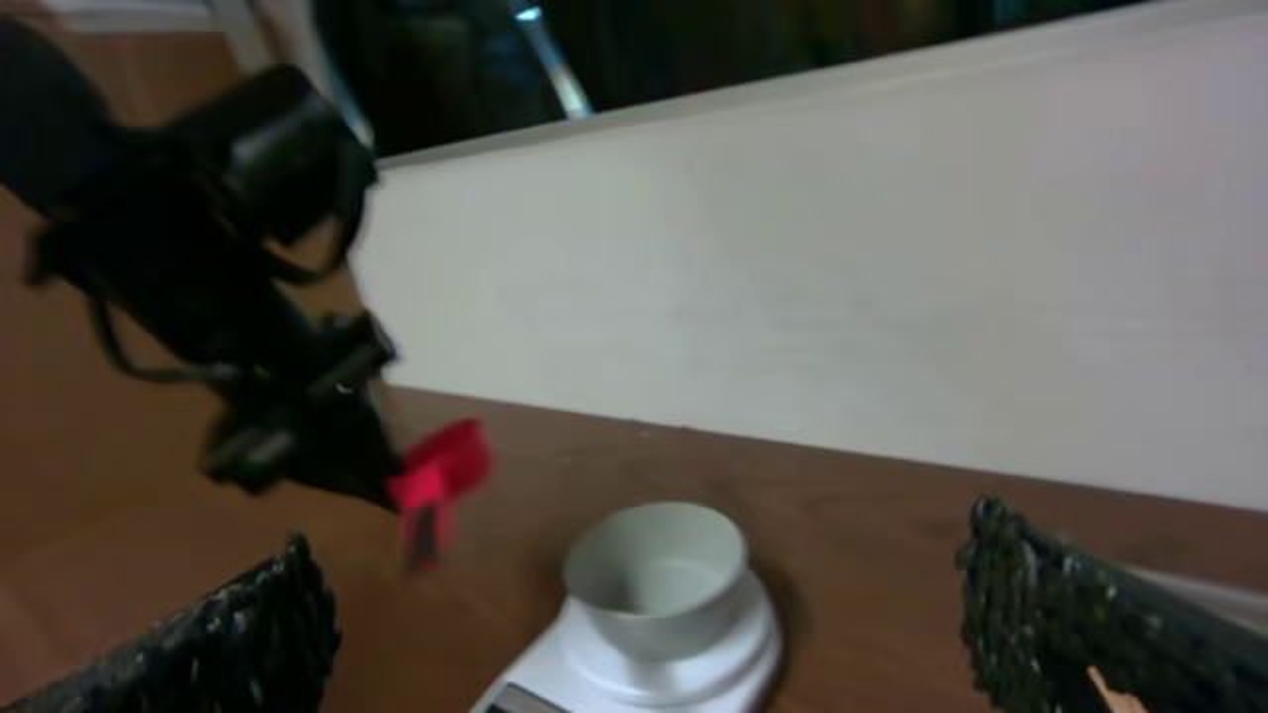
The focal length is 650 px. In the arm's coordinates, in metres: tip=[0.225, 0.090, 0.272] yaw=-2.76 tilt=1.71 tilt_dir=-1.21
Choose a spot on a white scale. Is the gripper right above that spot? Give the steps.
White scale: at (575, 676)
Spot straight below the gripper: below the picture
Offset right in the picture ≈ -0.073 m
Offset up in the picture ≈ 0.258 m
Picture right, in the arm's axes = (cos(yaw), sin(yaw)) = (cos(-2.76), sin(-2.76)) = (-0.928, -0.372)
Picture up, in the arm's axes = (-sin(yaw), cos(yaw)) = (0.372, -0.928)
Move = offset right * picture right + offset up * picture up = -0.073 * (-0.928, -0.372) + 0.258 * (0.372, -0.928) = (0.164, -0.212) m
Goal = tip + move = (0.225, 0.090) + (0.164, -0.212) = (0.389, -0.122) m
Length of the move = sqrt(0.164^2 + (-0.212)^2) = 0.268 m
Lined up (within 0.02 m)? 0.268 >= 0.02, so no
